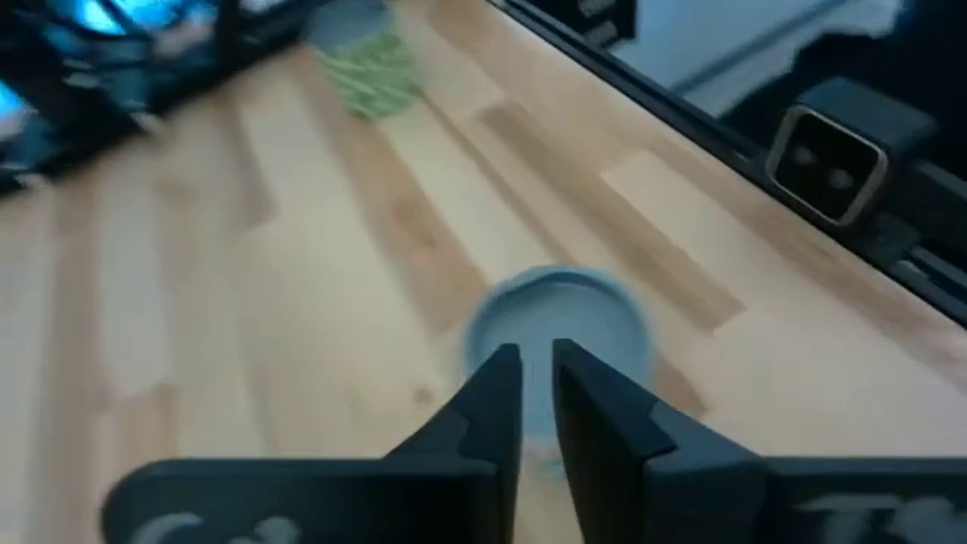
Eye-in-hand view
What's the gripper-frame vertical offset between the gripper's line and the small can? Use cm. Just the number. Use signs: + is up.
8.1
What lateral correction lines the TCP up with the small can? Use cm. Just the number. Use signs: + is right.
-9.3
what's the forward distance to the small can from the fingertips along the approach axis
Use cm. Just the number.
26.3
